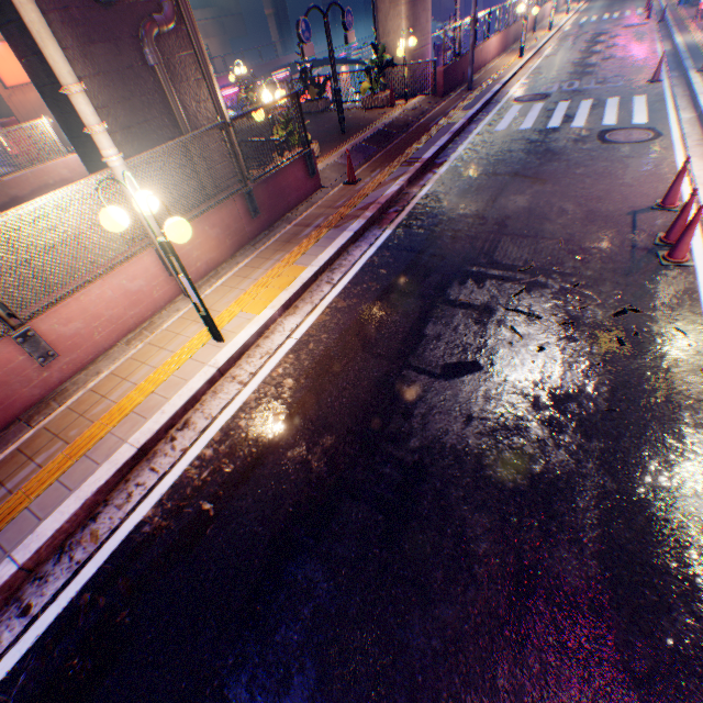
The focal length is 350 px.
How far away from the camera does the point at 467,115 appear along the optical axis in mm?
12602

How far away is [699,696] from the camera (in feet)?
7.43

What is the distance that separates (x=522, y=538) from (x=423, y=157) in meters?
10.1

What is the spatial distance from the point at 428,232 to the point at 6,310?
14850 mm

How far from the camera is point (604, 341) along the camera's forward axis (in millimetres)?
4484

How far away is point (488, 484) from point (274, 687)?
240 centimetres

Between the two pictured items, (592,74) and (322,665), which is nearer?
(322,665)

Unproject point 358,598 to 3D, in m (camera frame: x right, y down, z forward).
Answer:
(0.06, 2.06, 2.94)

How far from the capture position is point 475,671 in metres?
2.51

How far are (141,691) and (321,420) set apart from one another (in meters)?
2.71

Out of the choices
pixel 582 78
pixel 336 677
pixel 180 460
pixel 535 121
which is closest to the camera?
pixel 336 677

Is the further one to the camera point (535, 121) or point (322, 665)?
point (535, 121)

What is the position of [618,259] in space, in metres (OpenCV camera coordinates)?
(4.28, -1.47, 5.63)

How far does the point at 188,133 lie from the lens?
282 inches

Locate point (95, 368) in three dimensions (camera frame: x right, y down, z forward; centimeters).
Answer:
(-393, 26, 538)

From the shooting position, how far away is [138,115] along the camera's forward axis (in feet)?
21.7

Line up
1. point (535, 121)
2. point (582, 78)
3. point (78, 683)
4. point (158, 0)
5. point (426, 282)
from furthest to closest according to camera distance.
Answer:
point (582, 78) > point (535, 121) > point (158, 0) > point (426, 282) > point (78, 683)

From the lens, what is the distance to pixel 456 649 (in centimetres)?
261

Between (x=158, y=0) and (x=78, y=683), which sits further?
(x=158, y=0)

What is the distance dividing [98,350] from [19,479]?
206 centimetres

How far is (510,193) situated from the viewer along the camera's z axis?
26.2ft

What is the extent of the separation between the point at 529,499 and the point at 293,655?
240 cm

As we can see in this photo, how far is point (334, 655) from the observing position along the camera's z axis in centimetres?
270
